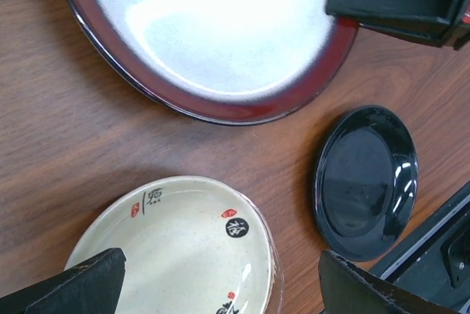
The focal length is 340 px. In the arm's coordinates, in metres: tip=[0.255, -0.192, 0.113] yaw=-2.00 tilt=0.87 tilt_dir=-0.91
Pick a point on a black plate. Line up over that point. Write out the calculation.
Black plate: at (364, 191)
Where the gripper would land: (164, 227)
Offset right in the picture ≈ 0.213 m
Offset up in the picture ≈ 0.016 m
Picture right, in the arm's axes = (cos(yaw), sin(yaw)) = (cos(-2.00), sin(-2.00)) = (-0.416, -0.909)
Picture up, in the arm's axes = (-sin(yaw), cos(yaw)) = (0.909, -0.416)
Move = offset right · picture right + offset up · picture up = 0.213 · (-0.416, -0.909) + 0.016 · (0.909, -0.416) = (-0.074, -0.200) m
Goal = tip + move = (0.255, -0.192) + (-0.074, -0.200) = (0.181, -0.392) m
Distance to move = √((-0.074)² + (-0.200)²) = 0.213 m
Lined up to begin with (within 0.02 m)? 0.213 ≥ 0.02, so no
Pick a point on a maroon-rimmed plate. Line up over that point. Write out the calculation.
Maroon-rimmed plate: at (242, 58)
Where the gripper would land: (164, 227)
Offset right in the picture ≈ 0.052 m
Offset up in the picture ≈ 0.112 m
Picture right, in the arm's axes = (cos(yaw), sin(yaw)) = (cos(-2.00), sin(-2.00)) = (-0.416, -0.909)
Picture up, in the arm's axes = (-sin(yaw), cos(yaw)) = (0.909, -0.416)
Move = offset right · picture right + offset up · picture up = 0.052 · (-0.416, -0.909) + 0.112 · (0.909, -0.416) = (0.080, -0.094) m
Goal = tip + move = (0.255, -0.192) + (0.080, -0.094) = (0.335, -0.286) m
Distance to move = √(0.080² + (-0.094)²) = 0.123 m
Lined up to begin with (within 0.02 m)? 0.123 ≥ 0.02, so no
